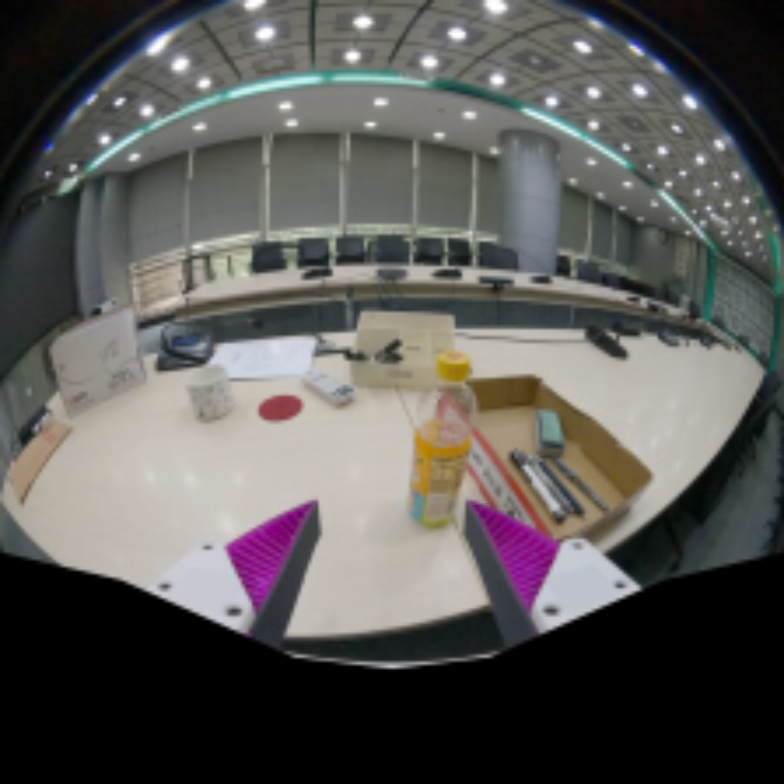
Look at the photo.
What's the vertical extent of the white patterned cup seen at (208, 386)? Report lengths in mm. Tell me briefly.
The white patterned cup seen at (208, 386) stands 79 millimeters high.
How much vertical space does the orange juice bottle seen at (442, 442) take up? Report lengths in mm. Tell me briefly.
The orange juice bottle seen at (442, 442) stands 209 millimeters high.
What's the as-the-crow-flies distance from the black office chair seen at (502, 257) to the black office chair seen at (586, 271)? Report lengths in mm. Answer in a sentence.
In the real scene, the black office chair seen at (502, 257) and the black office chair seen at (586, 271) are separated by 1305 millimeters, point to point.
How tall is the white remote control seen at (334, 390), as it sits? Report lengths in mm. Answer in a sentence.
The white remote control seen at (334, 390) rises 28 millimeters from the table.
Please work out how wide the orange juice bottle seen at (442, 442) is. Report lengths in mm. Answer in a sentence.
The real width of the orange juice bottle seen at (442, 442) is roughly 54 millimeters.
